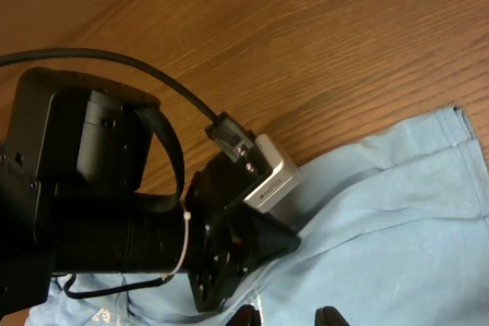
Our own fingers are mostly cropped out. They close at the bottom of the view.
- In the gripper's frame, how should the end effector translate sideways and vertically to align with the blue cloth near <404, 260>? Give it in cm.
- right 10.4 cm, down 11.3 cm
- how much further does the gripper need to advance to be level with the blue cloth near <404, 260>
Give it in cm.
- 19.2 cm
